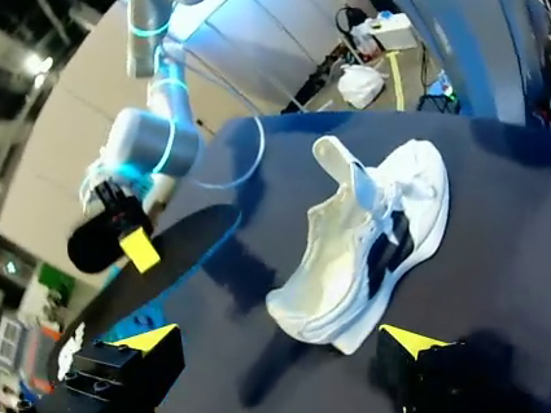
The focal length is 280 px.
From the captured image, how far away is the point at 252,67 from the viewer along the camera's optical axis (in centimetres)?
222.8

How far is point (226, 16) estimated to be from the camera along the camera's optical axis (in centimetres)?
191.6

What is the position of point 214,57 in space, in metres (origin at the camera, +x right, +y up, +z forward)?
(-0.518, 1.276, 2.050)

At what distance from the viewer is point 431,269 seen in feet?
0.900

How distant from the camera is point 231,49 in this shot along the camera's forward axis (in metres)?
2.075

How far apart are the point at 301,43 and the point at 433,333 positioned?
2700 mm

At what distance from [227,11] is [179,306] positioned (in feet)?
7.669

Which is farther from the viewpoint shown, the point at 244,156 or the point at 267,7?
the point at 267,7

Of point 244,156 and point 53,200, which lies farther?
point 53,200

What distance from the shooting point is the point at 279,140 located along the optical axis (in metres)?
0.692

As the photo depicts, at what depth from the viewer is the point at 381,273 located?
0.263 m

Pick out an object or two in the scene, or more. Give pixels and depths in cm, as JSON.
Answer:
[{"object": "shoe", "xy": [367, 251], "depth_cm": 24.7}]

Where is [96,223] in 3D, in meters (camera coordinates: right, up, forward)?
(-0.204, -0.016, 0.265)

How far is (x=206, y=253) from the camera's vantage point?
20.1 centimetres

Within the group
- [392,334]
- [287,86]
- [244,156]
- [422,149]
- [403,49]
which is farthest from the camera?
[287,86]

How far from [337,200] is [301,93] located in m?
2.444

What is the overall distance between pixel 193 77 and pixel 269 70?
2.293 feet

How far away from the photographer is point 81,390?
49 millimetres
